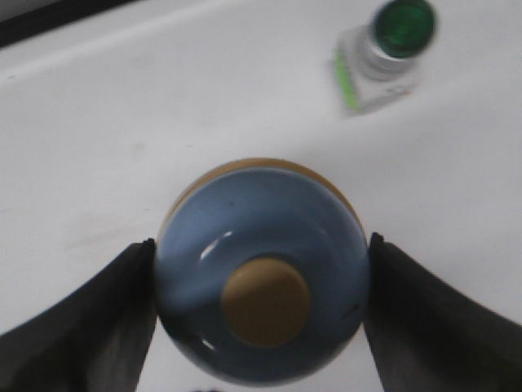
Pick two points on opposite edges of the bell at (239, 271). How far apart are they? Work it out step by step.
Actual span: about 5.3 cm
Endpoints: (155, 271), (369, 271)
Span in pixels = 369 - 155 = 214 px
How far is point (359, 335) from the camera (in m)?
0.224
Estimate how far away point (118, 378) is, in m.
0.090
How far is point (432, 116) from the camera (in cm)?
23.5
